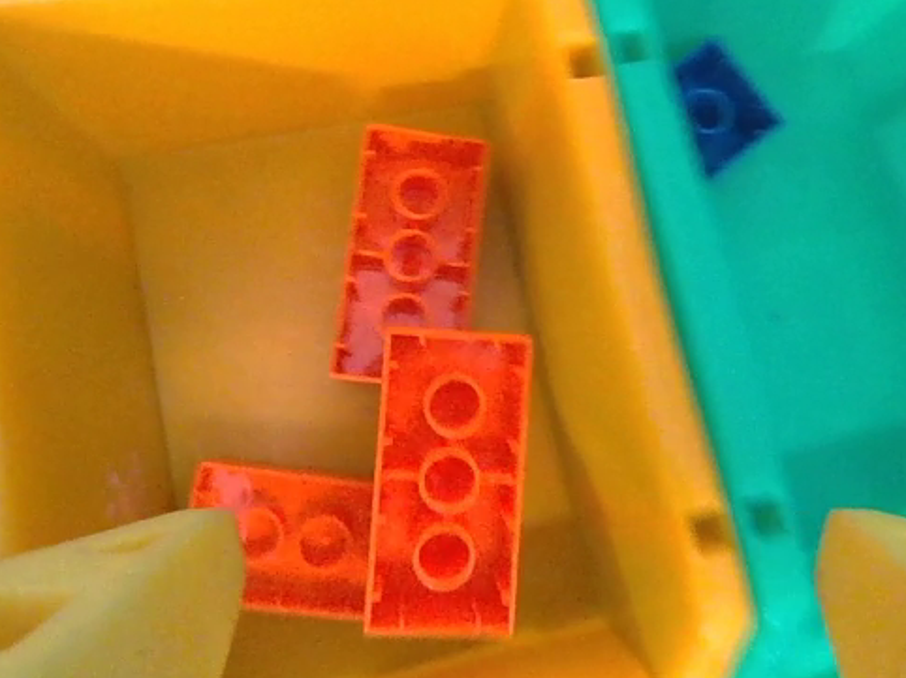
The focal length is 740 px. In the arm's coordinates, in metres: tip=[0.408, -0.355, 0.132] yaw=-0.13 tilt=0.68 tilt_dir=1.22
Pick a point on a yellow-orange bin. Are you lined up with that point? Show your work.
Yellow-orange bin: at (40, 200)
Spot straight below the gripper: (475, 507)
Gap right in the image ≈ -0.086 m
Gap up in the image ≈ 0.058 m
Image right, in the arm's axes = (cos(yaw), sin(yaw)) = (cos(-0.13), sin(-0.13)) = (0.992, -0.130)
Image up, in the arm's axes = (-sin(yaw), cos(yaw)) = (0.130, 0.992)
Move = gap right · image right + gap up · image up = -0.086 · (0.992, -0.130) + 0.058 · (0.130, 0.992) = (-0.078, 0.069) m
New position = tip + move = (0.408, -0.355) + (-0.078, 0.069) = (0.330, -0.286) m
Length of the move = √((-0.078)² + 0.069²) = 0.104 m
Lined up (within 0.02 m)? 0.104 ≥ 0.02, so no
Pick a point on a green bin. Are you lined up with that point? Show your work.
Green bin: at (886, 200)
Spot straight below the gripper: (475, 507)
Gap right in the image ≈ 0.132 m
Gap up in the image ≈ 0.087 m
Image right, in the arm's axes = (cos(yaw), sin(yaw)) = (cos(-0.13), sin(-0.13)) = (0.992, -0.130)
Image up, in the arm's axes = (-sin(yaw), cos(yaw)) = (0.130, 0.992)
Move = gap right · image right + gap up · image up = 0.132 · (0.992, -0.130) + 0.087 · (0.130, 0.992) = (0.142, 0.069) m
New position = tip + move = (0.408, -0.355) + (0.142, 0.069) = (0.550, -0.286) m
Length of the move = √(0.142² + 0.069²) = 0.158 m
Lined up (within 0.02 m)? 0.158 ≥ 0.02, so no
